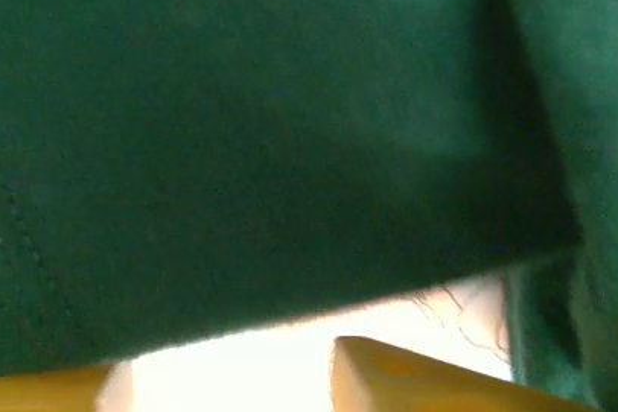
### I need to line up with the dark green t-shirt at (178, 61). How far sideways? Answer in cm.
left by 0.8 centimeters

### How far must I push the gripper forward so the fingertips line up with the dark green t-shirt at (178, 61)? Answer in cm.
1.1 centimeters

### In the wrist-mounted camera's picture, how far above or below the tool's aim does the dark green t-shirt at (178, 61) appear? Answer in cm.
up by 4.6 centimeters

